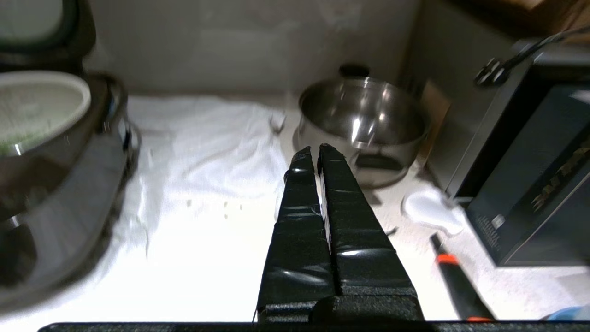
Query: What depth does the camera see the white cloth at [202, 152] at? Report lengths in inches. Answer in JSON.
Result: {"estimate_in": 23.6}
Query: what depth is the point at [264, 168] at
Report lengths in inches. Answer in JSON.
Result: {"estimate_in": 23.4}
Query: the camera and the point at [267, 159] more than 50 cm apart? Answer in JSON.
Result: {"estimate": true}
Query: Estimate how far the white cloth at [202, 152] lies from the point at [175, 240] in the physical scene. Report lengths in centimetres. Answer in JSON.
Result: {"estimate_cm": 20.0}
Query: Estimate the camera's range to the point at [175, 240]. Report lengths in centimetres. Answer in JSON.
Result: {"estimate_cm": 45.7}
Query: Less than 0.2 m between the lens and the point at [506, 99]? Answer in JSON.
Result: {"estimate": false}
